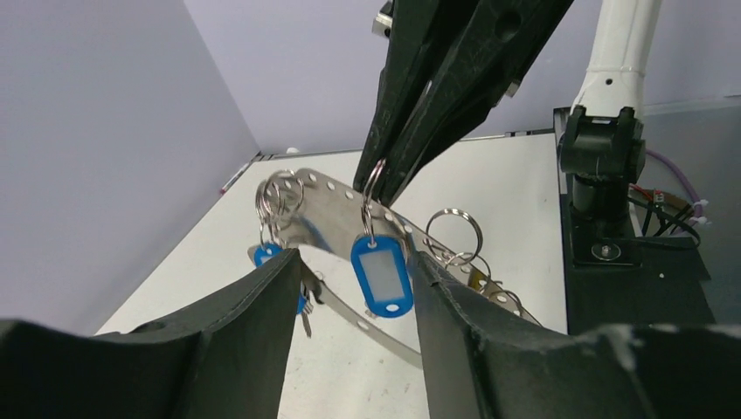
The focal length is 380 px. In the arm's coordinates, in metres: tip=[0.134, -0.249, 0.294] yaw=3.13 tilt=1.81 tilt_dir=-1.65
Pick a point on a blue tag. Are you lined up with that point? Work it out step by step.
Blue tag: pixel (379, 265)
Where the gripper would land if lowered straight down: (367, 287)
Offset right in the image ~ 0.007 m
Offset up in the image ~ 0.005 m
Image right, in the arm's axes = (cos(yaw), sin(yaw)) = (cos(3.13), sin(3.13)) = (-1.000, 0.012)
Image up, in the arm's axes = (-sin(yaw), cos(yaw)) = (-0.012, -1.000)
Move = offset right * image right + offset up * image up = 0.007 * (-1.000, 0.012) + 0.005 * (-0.012, -1.000) = (-0.007, -0.005) m
Goal = tip + move = (0.134, -0.249) + (-0.007, -0.005) = (0.127, -0.254) m
Distance to move = sqrt((-0.007)**2 + (-0.005)**2) = 0.009 m
Lined up (within 0.02 m)? 0.009 < 0.02, so yes
